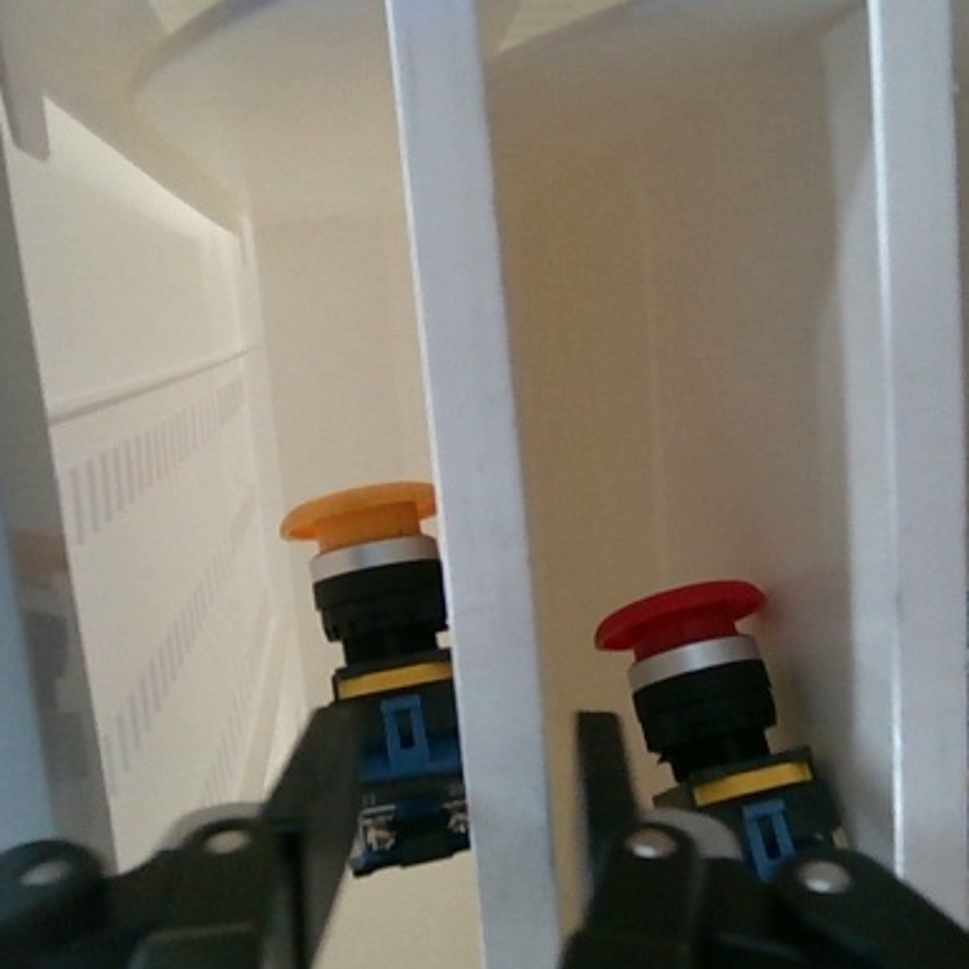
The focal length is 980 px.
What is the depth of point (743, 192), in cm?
19.0
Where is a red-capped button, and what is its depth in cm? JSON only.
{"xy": [673, 620], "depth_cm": 20.4}
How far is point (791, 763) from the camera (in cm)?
18.9
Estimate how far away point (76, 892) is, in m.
0.109
